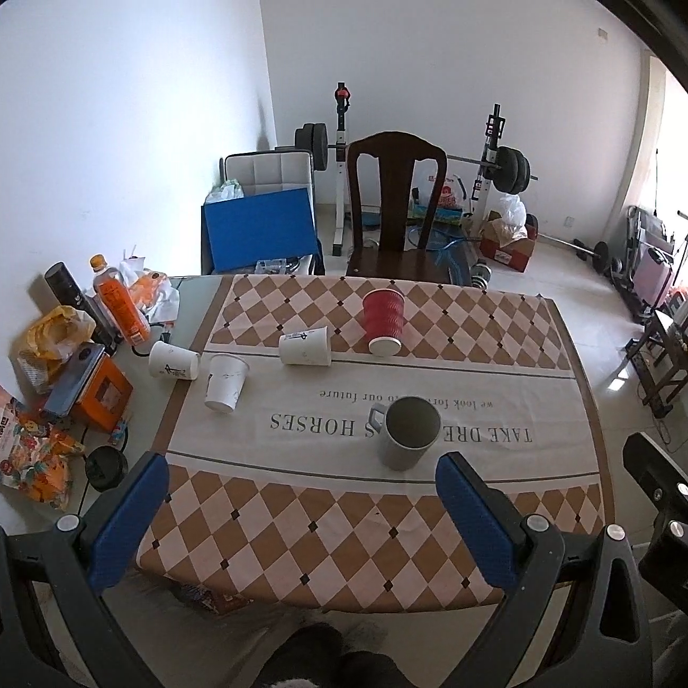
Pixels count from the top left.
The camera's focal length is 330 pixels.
**Question:** Measuring in pixels up from the bottom edge of the photo, is the grey mug at (410, 426) at a greater height than the orange bottle at (108, 282)?
**Answer:** no

**Question:** Rotate the picture so its left edge becomes the top. Is the white paper cup at (228, 371) now above or below the orange bottle at (108, 282)?
**Answer:** below

**Question:** Name the side of the orange bottle at (108, 282) where the white paper cup at (228, 371) isn't, right or left.
**Answer:** left

**Question:** If the items were listed from top to bottom as they appear in the image, would the grey mug at (410, 426) come after the orange bottle at (108, 282)?
**Answer:** yes

